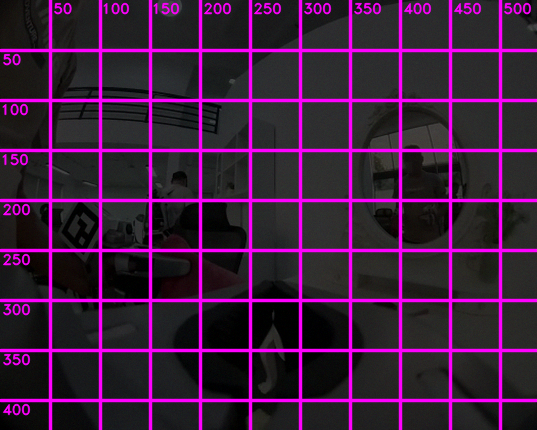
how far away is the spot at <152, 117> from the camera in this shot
2.37 meters
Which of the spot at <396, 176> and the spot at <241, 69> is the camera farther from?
the spot at <241, 69>
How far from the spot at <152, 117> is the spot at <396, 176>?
3.87 meters
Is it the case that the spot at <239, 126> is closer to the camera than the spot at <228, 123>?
yep
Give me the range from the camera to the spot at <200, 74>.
3.04 meters
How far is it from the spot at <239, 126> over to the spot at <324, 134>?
1.60 meters
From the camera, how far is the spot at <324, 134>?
0.86 meters
